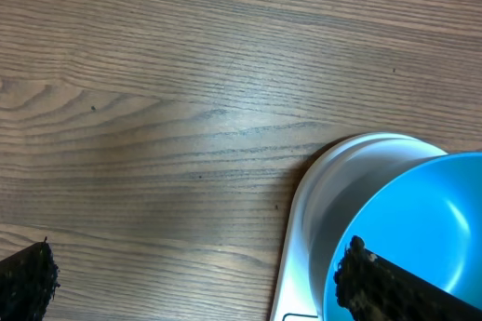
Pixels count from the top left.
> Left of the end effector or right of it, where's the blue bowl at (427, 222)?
Pretty sure it's right.
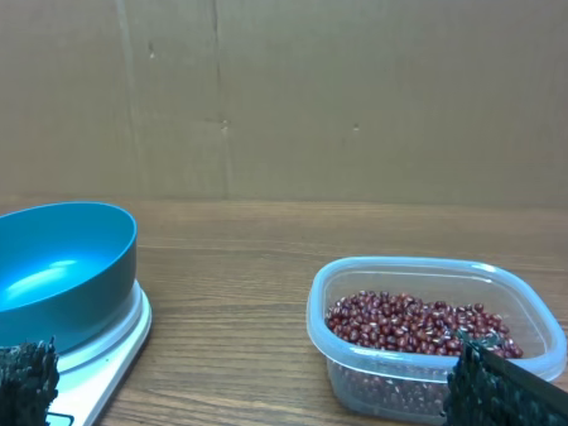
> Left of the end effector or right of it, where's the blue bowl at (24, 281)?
Pretty sure it's left.
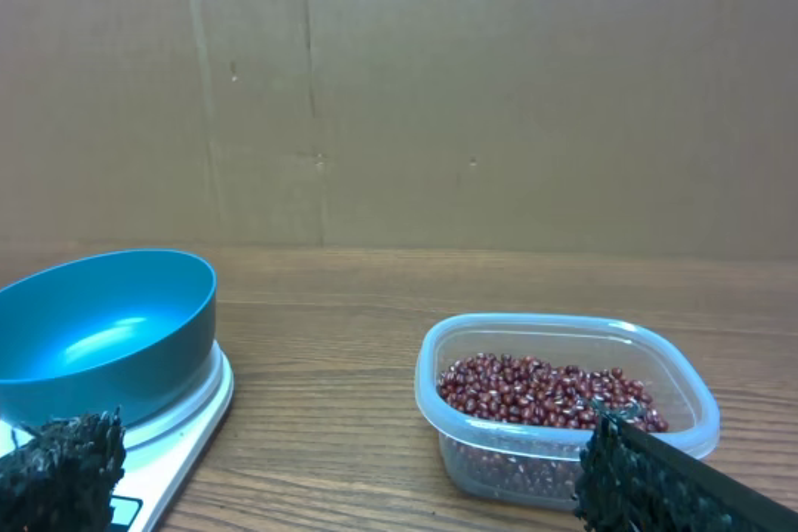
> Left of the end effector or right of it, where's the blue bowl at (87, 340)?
Pretty sure it's left.
